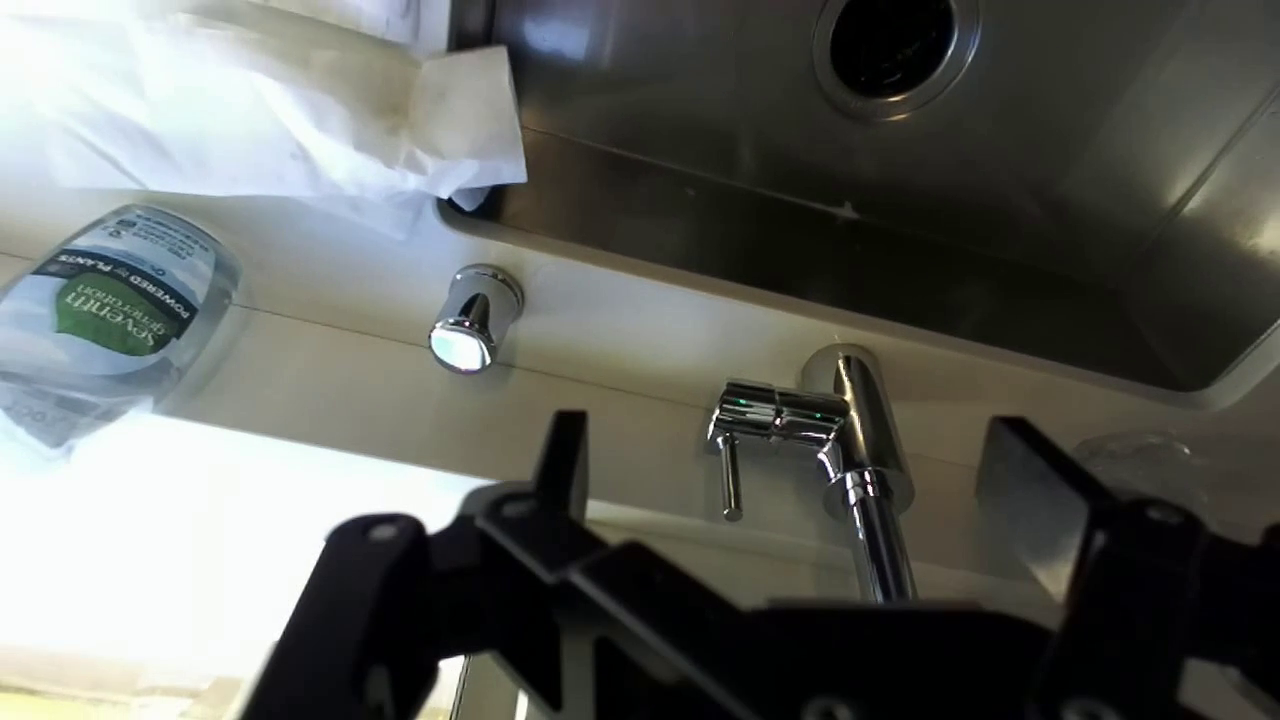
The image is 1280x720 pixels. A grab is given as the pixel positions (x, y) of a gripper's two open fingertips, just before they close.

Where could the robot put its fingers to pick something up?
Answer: [[424, 299], [524, 332]]

